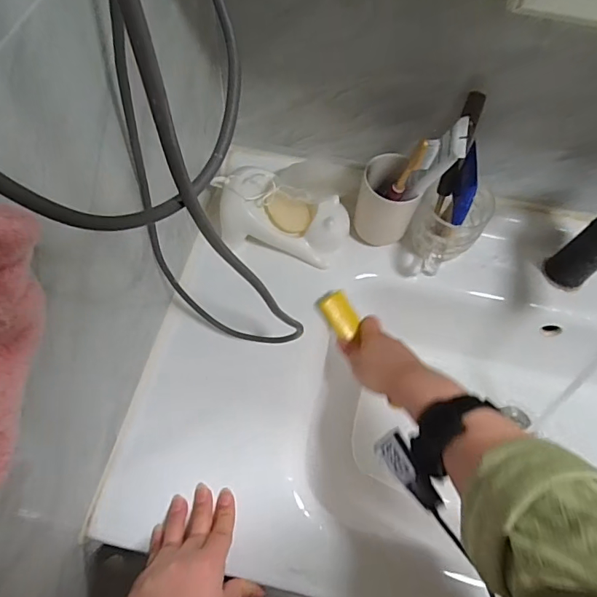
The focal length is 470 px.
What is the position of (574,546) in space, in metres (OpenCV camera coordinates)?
(0.161, 0.144, 0.273)

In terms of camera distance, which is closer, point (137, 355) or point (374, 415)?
point (137, 355)

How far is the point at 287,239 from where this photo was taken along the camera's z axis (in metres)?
0.566

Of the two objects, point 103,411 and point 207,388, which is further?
point 207,388

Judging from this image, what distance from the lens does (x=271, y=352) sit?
52.8 centimetres

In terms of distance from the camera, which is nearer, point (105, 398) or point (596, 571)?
point (596, 571)

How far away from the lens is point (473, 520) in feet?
1.098

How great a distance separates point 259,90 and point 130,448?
416mm

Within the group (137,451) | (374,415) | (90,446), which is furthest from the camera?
(374,415)

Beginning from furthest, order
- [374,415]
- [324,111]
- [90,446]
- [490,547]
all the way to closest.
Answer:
1. [374,415]
2. [324,111]
3. [90,446]
4. [490,547]

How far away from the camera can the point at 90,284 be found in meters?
0.343

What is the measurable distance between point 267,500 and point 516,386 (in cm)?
39.5

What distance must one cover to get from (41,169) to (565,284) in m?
0.577

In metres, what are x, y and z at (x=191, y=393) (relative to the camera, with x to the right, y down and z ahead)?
(-0.114, 0.101, 0.500)

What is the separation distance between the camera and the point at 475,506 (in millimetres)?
333

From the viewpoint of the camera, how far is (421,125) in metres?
0.529

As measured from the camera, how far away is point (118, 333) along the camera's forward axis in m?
0.418

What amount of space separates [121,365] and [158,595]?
19.3 centimetres

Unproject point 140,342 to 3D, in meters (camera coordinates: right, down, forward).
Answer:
(-0.160, 0.045, 0.475)

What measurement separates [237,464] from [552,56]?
1.638ft

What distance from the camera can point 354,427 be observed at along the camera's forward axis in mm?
620

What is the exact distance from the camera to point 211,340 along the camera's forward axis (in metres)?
0.523

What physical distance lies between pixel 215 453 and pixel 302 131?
0.384m
